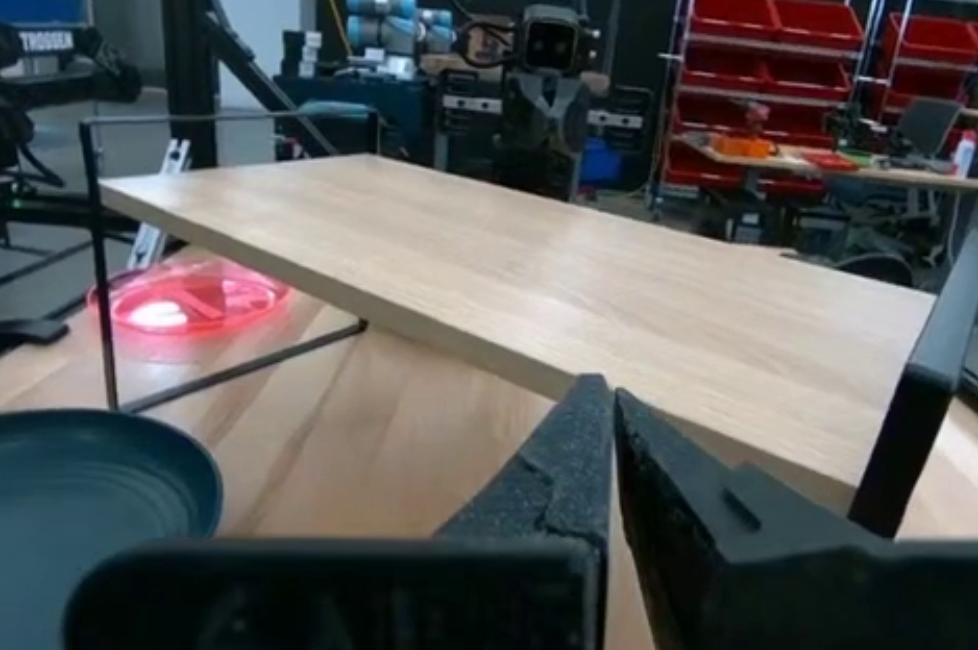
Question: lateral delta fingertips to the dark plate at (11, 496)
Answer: Left: 0.259 m

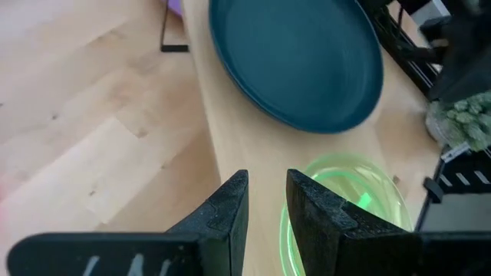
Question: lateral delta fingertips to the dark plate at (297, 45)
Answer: Right: 0.040 m

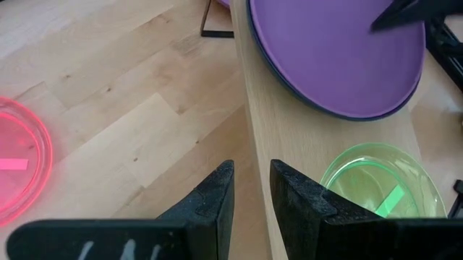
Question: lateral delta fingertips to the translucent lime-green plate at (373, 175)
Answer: Right: 0.134 m

